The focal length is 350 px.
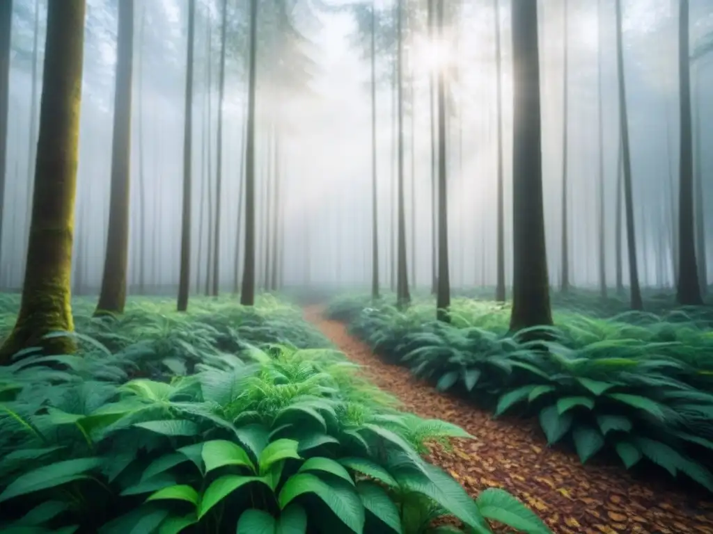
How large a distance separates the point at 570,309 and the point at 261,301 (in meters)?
12.7

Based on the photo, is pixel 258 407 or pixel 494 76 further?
pixel 494 76

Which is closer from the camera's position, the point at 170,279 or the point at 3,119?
the point at 3,119

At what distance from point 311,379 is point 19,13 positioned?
78.6 ft

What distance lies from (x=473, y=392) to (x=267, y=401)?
152 inches

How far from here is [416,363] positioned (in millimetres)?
7391

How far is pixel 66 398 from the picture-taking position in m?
2.71

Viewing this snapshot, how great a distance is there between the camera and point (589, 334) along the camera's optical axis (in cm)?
579

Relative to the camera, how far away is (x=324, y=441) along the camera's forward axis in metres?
2.31

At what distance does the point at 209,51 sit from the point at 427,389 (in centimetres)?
1831

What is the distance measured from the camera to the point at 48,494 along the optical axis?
207 cm

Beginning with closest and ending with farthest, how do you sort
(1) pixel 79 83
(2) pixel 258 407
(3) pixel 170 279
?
(2) pixel 258 407
(1) pixel 79 83
(3) pixel 170 279

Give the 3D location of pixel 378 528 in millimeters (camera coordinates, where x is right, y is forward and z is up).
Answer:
(135, 2168, -1609)

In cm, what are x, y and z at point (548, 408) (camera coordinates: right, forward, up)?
(232, 428, -172)

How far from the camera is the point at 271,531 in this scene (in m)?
1.75

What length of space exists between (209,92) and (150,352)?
55.9 ft

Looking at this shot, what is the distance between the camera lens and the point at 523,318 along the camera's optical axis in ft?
21.0

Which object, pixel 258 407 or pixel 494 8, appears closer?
pixel 258 407

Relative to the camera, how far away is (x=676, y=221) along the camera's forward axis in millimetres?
23938

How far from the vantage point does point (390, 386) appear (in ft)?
21.3

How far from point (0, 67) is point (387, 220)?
43197 millimetres

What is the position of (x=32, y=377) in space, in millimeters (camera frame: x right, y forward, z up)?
(-3250, 3543, -1107)

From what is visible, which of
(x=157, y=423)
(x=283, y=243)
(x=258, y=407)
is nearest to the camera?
(x=157, y=423)
